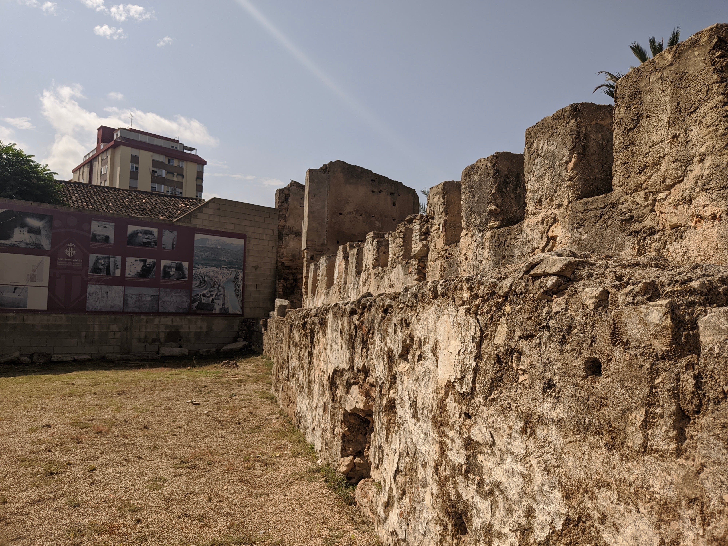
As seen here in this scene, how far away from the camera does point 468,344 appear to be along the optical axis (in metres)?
2.47

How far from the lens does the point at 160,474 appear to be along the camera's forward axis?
492cm

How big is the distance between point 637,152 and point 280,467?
4.36 metres

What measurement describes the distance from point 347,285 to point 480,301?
5941mm

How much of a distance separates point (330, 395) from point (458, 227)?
2.22 meters

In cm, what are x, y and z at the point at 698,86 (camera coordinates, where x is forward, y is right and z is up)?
(243, 168, 93)

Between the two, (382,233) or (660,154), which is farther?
(382,233)

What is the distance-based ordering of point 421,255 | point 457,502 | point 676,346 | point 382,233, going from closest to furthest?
1. point 676,346
2. point 457,502
3. point 421,255
4. point 382,233

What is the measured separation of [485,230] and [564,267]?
2.21 metres

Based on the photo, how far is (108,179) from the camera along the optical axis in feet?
127

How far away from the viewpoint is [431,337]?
2.92m

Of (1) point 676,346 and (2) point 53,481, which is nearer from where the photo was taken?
(1) point 676,346

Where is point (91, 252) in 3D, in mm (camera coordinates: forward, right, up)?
(14492, -8170, 618)

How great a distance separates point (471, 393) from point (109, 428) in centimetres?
597

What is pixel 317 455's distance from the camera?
531cm

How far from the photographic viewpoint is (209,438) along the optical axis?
6246 millimetres

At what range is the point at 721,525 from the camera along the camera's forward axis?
1.29 meters

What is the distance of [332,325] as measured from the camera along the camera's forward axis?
5246mm

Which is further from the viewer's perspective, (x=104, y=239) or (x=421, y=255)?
(x=104, y=239)

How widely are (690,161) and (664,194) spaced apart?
7.8 inches

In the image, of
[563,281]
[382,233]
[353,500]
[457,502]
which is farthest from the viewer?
[382,233]

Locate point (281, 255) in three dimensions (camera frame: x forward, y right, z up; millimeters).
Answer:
(18984, -3230, 703)

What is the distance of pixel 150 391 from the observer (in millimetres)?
9492
